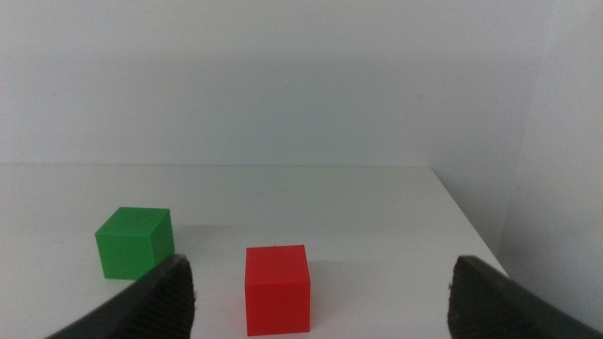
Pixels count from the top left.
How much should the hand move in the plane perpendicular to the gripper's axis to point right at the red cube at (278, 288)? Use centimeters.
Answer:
left by 2.2 and down by 11.7
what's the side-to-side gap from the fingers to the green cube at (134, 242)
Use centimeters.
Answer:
left by 15.5
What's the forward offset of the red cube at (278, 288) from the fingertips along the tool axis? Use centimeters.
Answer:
16.4
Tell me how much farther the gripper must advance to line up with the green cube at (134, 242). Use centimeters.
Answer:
23.3
